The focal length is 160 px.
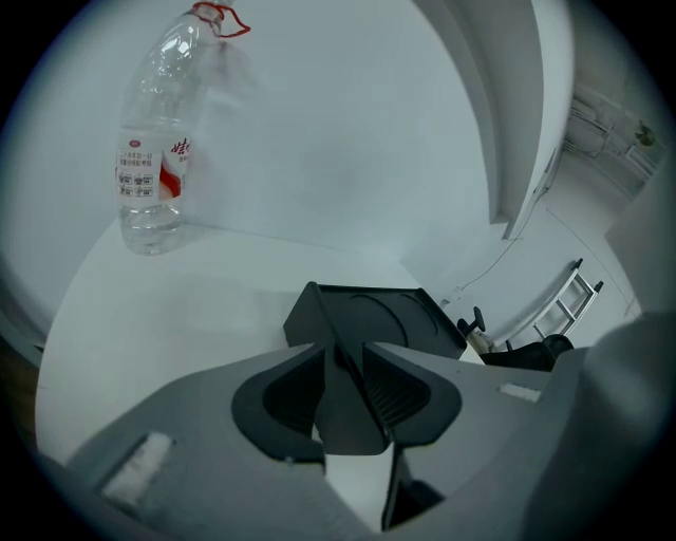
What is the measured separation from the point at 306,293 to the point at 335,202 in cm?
22.9

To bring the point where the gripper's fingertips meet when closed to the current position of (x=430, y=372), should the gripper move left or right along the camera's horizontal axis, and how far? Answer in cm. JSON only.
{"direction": "right", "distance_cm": 3.0}

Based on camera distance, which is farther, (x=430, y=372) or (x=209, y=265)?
(x=209, y=265)

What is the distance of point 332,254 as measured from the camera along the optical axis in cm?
37.5

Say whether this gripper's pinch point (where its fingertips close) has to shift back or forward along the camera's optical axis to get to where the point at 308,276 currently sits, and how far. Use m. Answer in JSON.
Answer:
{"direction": "forward", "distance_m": 0.163}

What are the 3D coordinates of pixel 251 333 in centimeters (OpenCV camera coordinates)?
(-9.5, 7.0, 15.2)

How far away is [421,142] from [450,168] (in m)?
0.172

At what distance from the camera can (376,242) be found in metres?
0.463

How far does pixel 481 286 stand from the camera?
1.453 metres

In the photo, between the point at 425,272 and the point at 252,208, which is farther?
the point at 425,272

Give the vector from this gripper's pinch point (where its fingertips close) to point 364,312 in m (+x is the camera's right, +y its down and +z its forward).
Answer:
(0.017, -0.008, 0.048)

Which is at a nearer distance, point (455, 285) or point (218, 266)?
point (218, 266)

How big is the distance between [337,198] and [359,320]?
0.808 ft

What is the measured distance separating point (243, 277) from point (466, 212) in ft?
2.937

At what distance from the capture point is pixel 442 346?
16.8 cm

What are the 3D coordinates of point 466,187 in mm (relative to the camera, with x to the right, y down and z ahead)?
(479, -307, 474)

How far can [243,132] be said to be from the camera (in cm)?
15.5

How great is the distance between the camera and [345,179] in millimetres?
278

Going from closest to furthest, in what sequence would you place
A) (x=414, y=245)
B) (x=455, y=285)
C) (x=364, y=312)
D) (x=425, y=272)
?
(x=364, y=312) < (x=414, y=245) < (x=425, y=272) < (x=455, y=285)

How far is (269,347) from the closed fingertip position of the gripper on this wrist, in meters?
0.099

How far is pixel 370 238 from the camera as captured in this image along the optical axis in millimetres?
435

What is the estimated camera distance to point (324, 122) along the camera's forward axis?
0.625 ft

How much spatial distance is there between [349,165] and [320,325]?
10.73 inches

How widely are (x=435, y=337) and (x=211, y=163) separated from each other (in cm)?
38.0

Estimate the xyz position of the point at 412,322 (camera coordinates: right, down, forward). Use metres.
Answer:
(0.089, 0.067, 0.181)

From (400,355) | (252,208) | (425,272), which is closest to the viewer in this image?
(400,355)

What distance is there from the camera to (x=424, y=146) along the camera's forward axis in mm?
286
